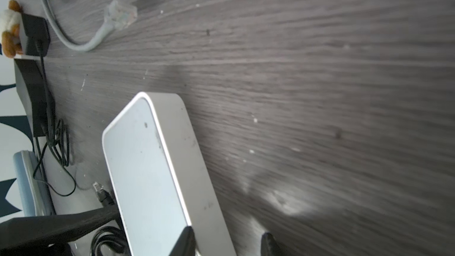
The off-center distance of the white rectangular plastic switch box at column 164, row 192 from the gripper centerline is 35 millimeters to the left.
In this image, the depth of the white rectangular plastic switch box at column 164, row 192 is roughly 104 millimeters.
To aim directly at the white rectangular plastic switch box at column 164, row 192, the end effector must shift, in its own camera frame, up.
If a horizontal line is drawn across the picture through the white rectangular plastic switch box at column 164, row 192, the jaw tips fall below it.
